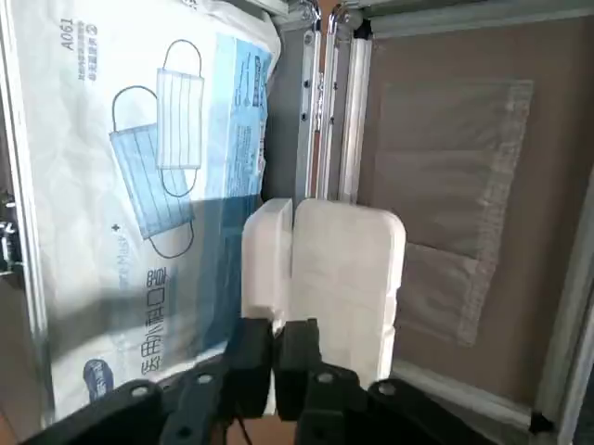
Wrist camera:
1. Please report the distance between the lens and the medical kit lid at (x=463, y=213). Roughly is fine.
Roughly 8 inches.
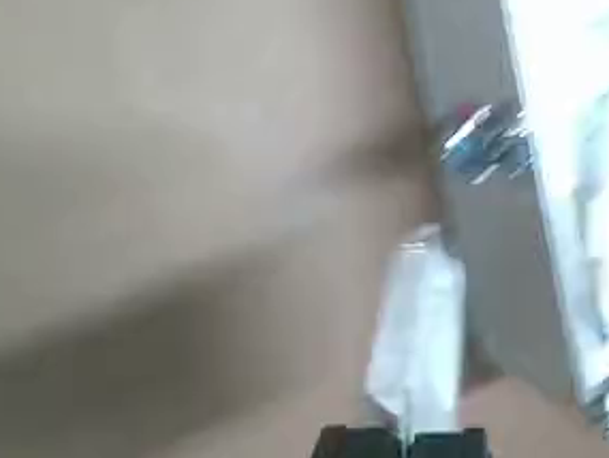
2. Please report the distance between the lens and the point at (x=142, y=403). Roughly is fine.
Roughly 16 inches.
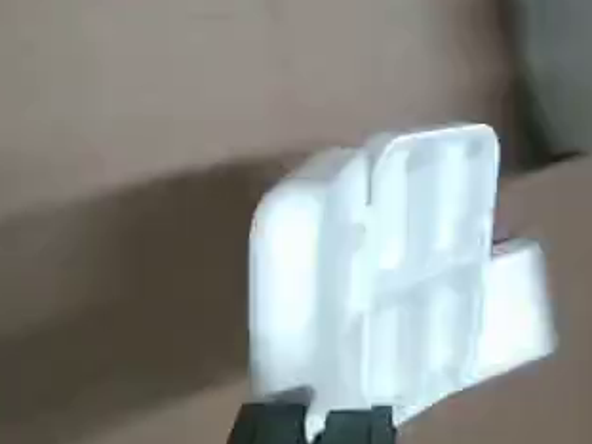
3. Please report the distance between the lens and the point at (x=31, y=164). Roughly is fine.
Roughly 14 inches.
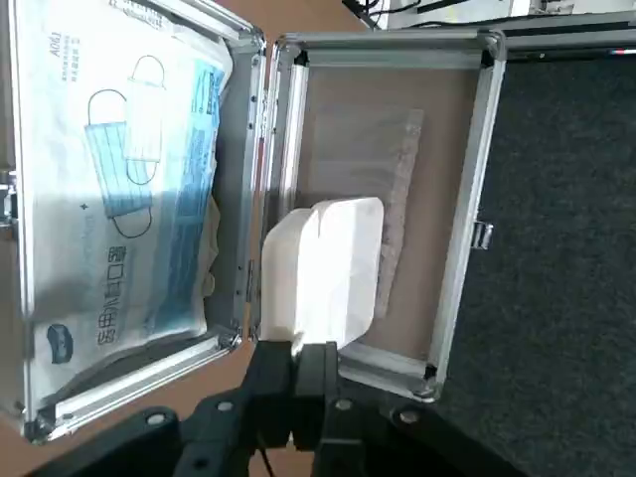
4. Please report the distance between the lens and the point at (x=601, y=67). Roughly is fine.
Roughly 25 inches.
